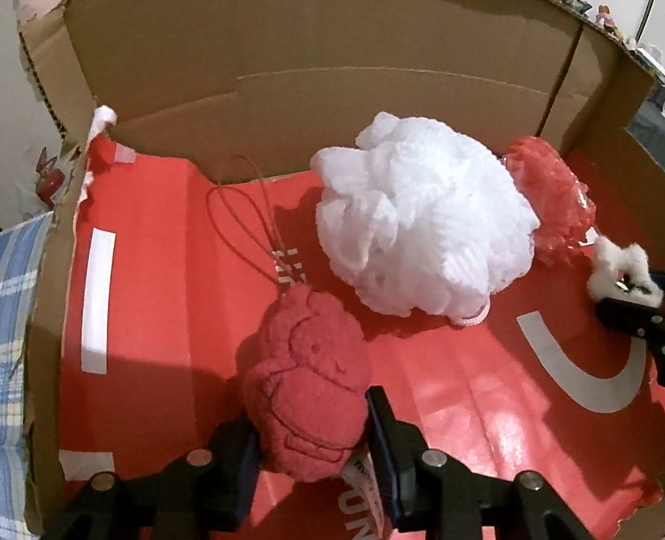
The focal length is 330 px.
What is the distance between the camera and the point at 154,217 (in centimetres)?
13.1

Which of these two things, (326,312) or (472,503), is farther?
(326,312)

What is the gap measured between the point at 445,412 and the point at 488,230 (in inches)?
2.96

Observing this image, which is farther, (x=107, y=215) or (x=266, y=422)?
(x=107, y=215)

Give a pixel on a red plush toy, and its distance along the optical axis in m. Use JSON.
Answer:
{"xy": [308, 391], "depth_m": 0.088}

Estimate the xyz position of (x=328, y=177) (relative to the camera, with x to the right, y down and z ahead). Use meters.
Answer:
(-0.001, -0.037, 0.129)

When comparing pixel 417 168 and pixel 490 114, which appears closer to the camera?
pixel 417 168

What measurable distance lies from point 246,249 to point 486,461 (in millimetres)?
148

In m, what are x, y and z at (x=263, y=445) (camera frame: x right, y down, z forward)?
(-0.020, 0.050, 0.085)

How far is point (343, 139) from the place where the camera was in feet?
0.60

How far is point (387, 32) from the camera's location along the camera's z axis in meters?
0.13

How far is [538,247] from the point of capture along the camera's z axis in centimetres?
16.9

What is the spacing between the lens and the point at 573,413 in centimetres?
12.4

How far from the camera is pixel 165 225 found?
0.433 feet

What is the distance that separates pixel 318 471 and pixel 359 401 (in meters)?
0.02

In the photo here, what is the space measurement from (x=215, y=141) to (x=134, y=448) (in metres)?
0.15

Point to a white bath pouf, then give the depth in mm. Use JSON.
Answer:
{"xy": [425, 218], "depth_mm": 98}

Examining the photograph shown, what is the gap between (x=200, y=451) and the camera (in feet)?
0.23

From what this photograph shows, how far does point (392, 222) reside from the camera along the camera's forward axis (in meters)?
0.10

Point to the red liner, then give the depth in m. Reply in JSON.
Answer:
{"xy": [468, 413], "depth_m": 0.123}
